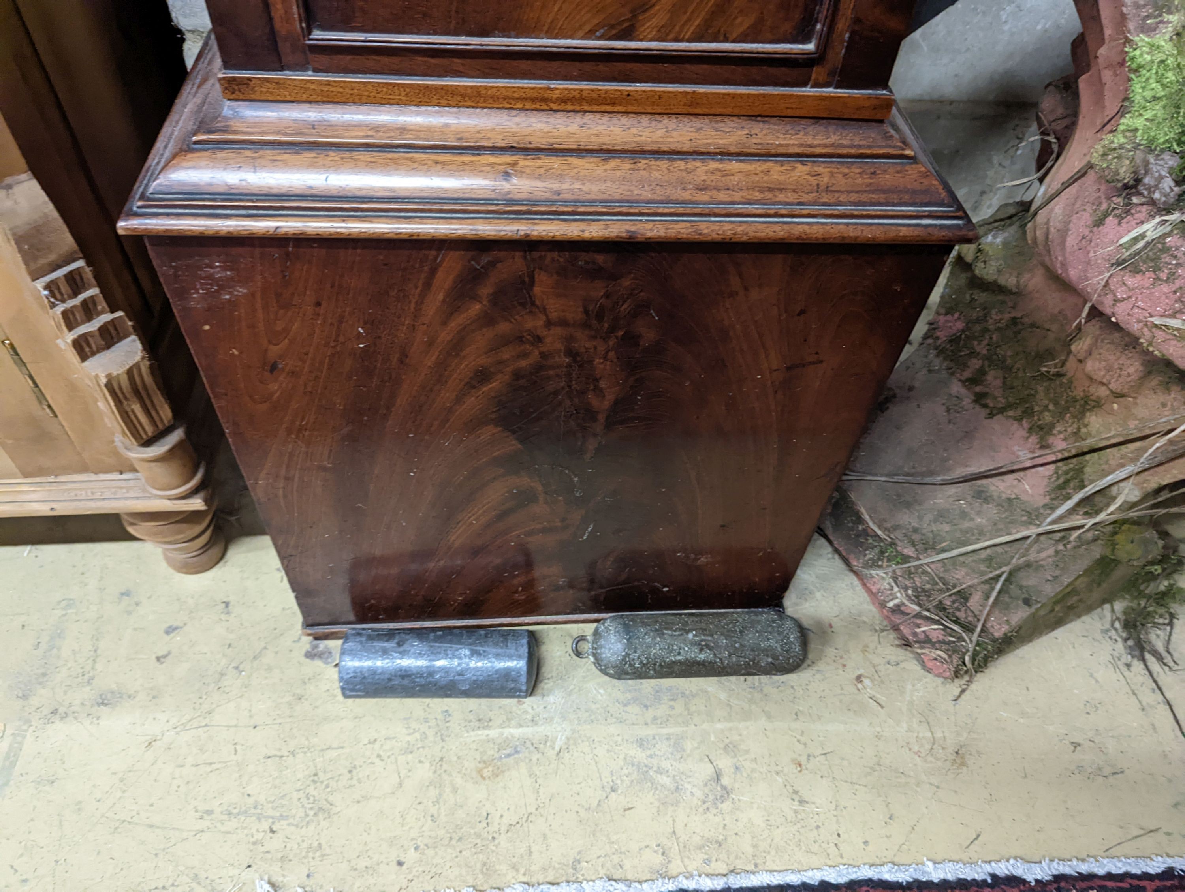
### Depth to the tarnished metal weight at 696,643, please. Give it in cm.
71.7 centimetres.

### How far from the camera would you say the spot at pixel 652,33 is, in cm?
48.0 centimetres.

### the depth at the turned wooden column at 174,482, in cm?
69.2 centimetres.

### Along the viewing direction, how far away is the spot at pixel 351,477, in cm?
61.2 centimetres.

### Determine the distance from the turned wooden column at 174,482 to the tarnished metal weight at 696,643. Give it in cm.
41.3 centimetres.

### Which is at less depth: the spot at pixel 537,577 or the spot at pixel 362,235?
The spot at pixel 362,235.

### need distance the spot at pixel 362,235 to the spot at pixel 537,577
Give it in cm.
32.3 centimetres.

